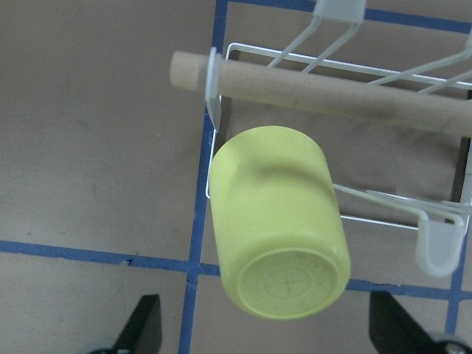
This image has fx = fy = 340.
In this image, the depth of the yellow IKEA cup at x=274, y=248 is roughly 138mm.
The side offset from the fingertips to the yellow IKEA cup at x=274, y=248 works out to 3mm right.
